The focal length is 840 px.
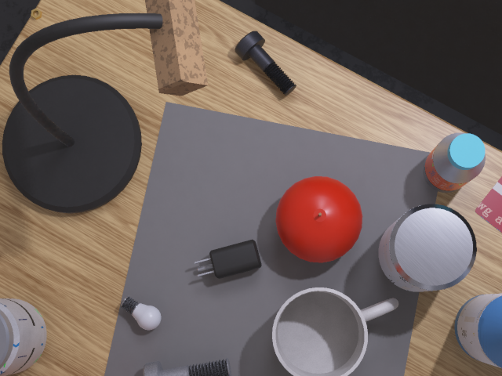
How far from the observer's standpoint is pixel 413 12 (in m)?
1.406

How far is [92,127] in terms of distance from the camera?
0.841 m

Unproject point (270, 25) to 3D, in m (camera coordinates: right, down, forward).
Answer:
(0.042, -0.354, 1.825)

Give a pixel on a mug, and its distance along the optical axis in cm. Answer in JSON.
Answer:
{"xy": [323, 332], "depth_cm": 81.3}

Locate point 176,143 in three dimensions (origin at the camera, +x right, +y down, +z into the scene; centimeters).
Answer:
(-7.5, -4.5, 85.1)

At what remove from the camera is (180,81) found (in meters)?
0.536

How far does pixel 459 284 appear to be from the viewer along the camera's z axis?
0.817m

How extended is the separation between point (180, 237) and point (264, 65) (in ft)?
0.628

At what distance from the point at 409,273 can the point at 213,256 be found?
7.63 inches

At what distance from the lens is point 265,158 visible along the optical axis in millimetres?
844

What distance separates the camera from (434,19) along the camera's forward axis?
1391 millimetres

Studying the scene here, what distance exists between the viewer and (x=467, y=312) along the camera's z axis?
2.527 feet

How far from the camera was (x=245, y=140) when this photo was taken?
2.780 feet

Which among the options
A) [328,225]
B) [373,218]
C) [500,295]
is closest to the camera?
[500,295]

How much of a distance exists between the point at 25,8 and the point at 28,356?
1.248m

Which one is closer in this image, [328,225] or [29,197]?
[328,225]

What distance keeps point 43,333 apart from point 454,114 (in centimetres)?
118.6

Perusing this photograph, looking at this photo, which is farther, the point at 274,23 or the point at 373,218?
the point at 274,23

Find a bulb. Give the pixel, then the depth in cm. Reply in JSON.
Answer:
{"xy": [142, 313], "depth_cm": 80.8}
